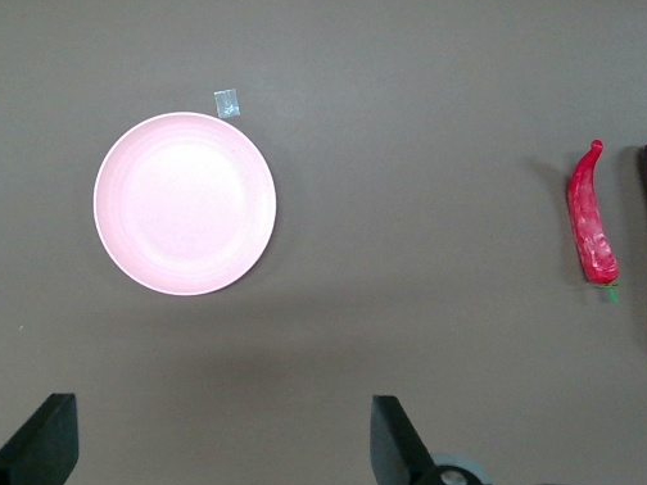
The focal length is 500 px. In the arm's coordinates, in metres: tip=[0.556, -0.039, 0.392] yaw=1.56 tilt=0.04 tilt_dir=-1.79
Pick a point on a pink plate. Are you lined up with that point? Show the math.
Pink plate: at (184, 203)
Where the gripper would land: (260, 247)
Error right in the image ≈ -0.084 m
Error up in the image ≈ 0.050 m
Image right, in the arm's axes = (cos(yaw), sin(yaw)) = (cos(1.56), sin(1.56)) = (0.011, 1.000)
Image up, in the arm's axes = (-sin(yaw), cos(yaw)) = (-1.000, 0.011)
Move = error right · image right + error up · image up = -0.084 · (0.011, 1.000) + 0.050 · (-1.000, 0.011) = (-0.051, -0.083) m
Target = tip + move = (0.556, -0.039) + (-0.051, -0.083) = (0.505, -0.122) m
Length of the move = √((-0.051)² + (-0.083)²) = 0.097 m
Lined up (within 0.02 m)? 0.097 ≥ 0.02, so no
